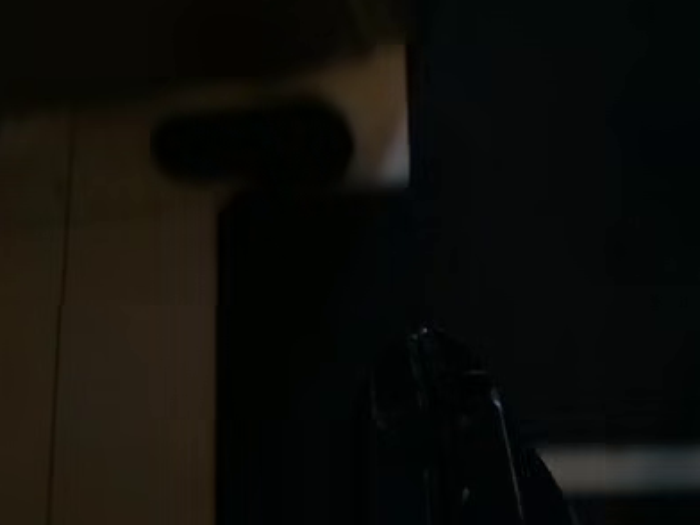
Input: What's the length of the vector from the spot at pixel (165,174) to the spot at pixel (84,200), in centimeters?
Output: 9.8 centimeters
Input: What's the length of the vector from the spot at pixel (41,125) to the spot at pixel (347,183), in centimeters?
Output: 38.1 centimeters
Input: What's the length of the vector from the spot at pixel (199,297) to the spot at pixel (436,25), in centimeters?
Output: 37.2 centimeters
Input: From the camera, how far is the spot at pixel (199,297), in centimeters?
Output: 74.8 centimeters
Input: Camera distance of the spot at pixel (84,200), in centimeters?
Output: 81.9 centimeters
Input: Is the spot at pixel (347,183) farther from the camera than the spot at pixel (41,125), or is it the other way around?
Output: The spot at pixel (41,125)
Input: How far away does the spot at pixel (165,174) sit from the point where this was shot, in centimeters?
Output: 80.1 centimeters
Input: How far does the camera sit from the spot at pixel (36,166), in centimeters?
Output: 84.8 centimeters
